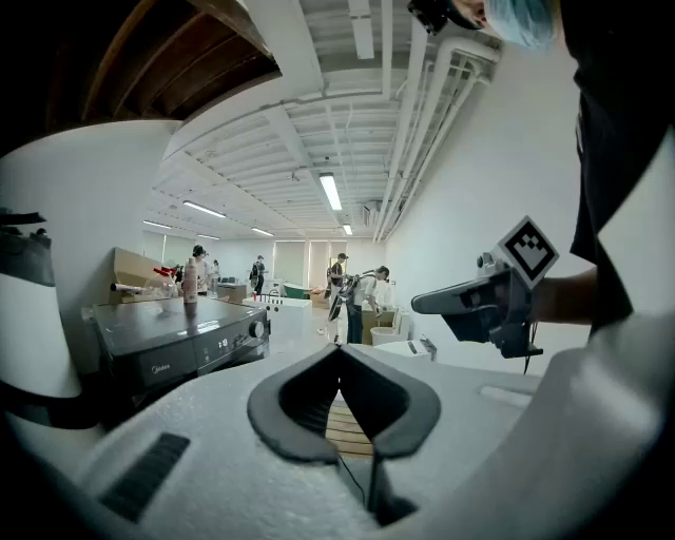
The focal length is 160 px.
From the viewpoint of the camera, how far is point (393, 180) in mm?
1922

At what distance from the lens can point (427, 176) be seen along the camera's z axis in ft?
6.167

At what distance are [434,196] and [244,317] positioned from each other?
7.341 ft

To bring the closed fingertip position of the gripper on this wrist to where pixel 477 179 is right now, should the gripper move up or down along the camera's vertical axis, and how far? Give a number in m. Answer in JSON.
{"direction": "up", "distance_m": 0.715}

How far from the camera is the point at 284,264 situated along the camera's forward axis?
4.857 metres

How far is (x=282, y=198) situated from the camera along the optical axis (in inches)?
131.63

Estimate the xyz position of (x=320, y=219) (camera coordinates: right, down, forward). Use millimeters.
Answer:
(-577, -1428, 4665)

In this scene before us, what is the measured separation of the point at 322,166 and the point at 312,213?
7.235 ft

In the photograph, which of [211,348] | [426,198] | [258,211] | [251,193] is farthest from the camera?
[258,211]

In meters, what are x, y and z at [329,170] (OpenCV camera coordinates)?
(-0.152, -1.529, 2.282)

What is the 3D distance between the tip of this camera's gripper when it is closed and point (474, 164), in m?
1.562

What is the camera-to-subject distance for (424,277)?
1.951 m

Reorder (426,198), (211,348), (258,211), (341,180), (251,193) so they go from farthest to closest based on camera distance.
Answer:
(258,211)
(251,193)
(341,180)
(426,198)
(211,348)

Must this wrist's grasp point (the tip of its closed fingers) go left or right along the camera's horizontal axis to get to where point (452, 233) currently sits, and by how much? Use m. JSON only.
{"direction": "right", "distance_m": 1.080}

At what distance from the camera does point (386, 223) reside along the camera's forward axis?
3.682 metres

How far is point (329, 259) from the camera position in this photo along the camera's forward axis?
15.639 ft

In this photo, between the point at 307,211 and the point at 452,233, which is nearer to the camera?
the point at 452,233

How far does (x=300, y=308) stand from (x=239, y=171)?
8.998 feet

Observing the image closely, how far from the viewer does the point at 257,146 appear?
166.6 centimetres

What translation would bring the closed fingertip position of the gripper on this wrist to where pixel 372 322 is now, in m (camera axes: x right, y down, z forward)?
(0.575, 0.906, 2.547)

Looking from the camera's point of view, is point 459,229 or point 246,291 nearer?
point 459,229

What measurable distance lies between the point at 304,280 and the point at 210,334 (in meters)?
4.459

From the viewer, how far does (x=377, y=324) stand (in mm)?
2652

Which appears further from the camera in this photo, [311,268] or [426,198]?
[311,268]

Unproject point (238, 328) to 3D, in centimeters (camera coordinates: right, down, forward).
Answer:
(-35.3, 21.7, 48.7)

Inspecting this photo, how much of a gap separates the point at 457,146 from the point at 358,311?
2267 millimetres

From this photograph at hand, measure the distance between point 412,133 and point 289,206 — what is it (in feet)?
10.711
